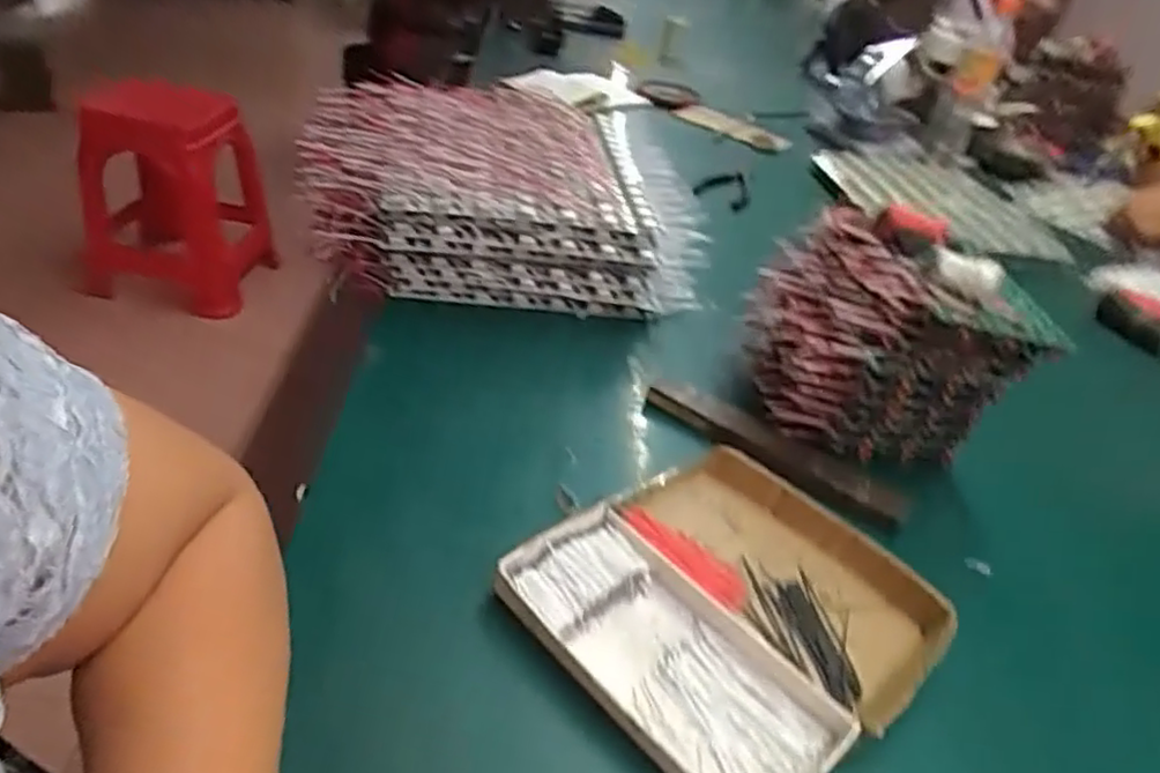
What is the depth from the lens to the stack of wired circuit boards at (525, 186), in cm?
75.8
